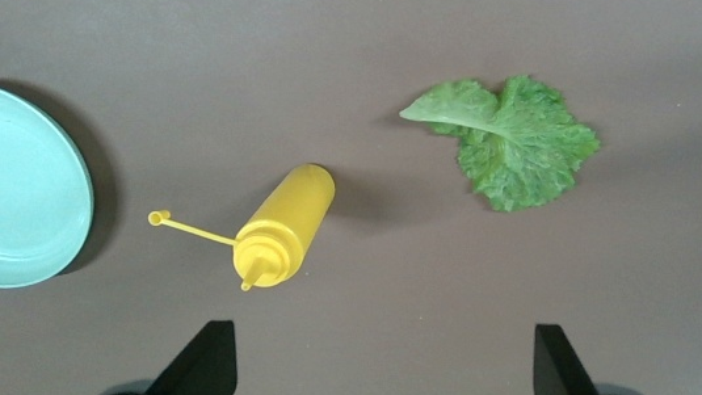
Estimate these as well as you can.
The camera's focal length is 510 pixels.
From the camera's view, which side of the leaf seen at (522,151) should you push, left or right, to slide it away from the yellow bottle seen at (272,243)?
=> left
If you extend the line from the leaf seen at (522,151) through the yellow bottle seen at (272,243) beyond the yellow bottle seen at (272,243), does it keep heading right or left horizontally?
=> left
